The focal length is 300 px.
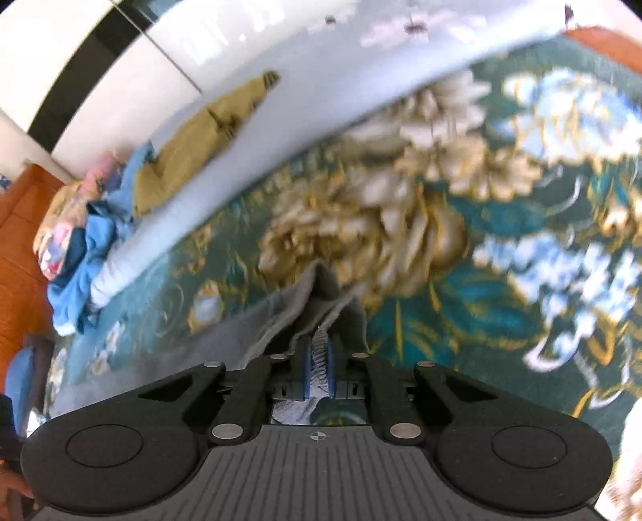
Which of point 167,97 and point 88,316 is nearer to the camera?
point 88,316

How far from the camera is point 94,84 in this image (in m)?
1.138

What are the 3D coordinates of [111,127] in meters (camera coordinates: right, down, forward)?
(-1.280, -0.919, 1.382)

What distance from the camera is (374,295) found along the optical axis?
240mm

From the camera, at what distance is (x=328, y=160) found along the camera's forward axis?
14.85 inches

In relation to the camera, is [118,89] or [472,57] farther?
[118,89]

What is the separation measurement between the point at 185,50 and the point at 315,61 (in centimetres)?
125.0

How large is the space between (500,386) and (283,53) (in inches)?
42.30

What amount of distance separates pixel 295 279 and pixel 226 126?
14.14 inches

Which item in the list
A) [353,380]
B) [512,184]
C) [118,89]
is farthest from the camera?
[118,89]

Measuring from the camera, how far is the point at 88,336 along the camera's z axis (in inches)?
24.29

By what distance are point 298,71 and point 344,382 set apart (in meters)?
0.629

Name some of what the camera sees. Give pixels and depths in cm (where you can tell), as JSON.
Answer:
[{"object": "soft grey knit garment", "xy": [297, 316]}, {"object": "pale blue-white quilt", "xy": [280, 115], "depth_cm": 42.5}, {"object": "crumpled blue garment", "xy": [79, 272], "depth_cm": 56.9}, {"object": "olive-yellow cloth", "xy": [200, 148], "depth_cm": 47.0}]

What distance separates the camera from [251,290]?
1.072 feet

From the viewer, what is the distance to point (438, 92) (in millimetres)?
332

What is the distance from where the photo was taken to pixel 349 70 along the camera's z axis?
1.272 feet

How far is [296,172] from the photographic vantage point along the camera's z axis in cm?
40.1

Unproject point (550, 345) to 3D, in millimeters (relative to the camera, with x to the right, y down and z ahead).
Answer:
(148, 45, 145)
